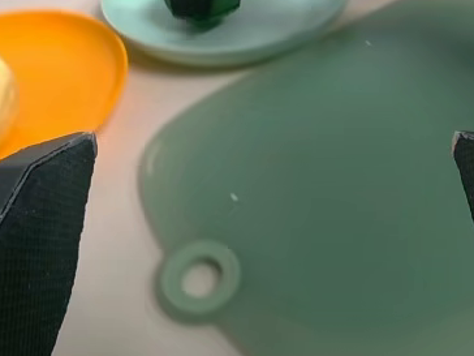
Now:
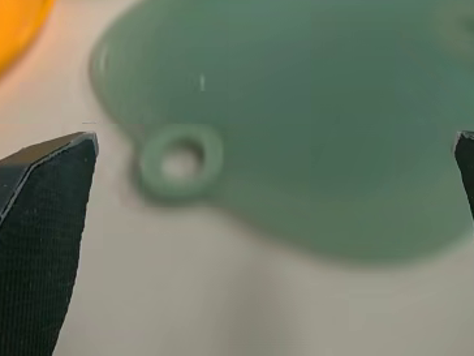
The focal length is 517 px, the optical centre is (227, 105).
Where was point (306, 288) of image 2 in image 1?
out of view
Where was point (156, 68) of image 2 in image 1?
[198, 176]
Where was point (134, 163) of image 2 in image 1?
[160, 272]
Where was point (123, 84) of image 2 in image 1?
[165, 188]
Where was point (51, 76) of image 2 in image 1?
[104, 171]
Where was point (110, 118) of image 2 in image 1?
[147, 221]
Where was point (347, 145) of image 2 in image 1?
[363, 285]
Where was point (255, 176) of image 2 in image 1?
[267, 305]
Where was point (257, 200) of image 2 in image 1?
[264, 330]
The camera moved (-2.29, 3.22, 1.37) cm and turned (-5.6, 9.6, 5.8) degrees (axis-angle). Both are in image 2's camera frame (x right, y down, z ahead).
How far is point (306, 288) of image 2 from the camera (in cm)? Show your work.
In image 1: out of view, so can't triangulate
Depth by eye ≈ 16.8 cm
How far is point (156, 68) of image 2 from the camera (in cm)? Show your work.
In image 1: (198, 176)
Lens distortion: small
Without the rotation = (198, 176) rotated by (5.6, -9.6, -5.8) degrees = (115, 133)
Disparity in y = 133 - 68 = 65 px
Pixels from centre = 133 - 105 = 28 px
Depth = (focal length × move down - pixels from centre × move ahead) / disparity = (517 × 3.22 - 28 × 1.37) / 65 = (1664.74 - 38.36) / 65 = 1626.38 / 65 = 25.0 cm
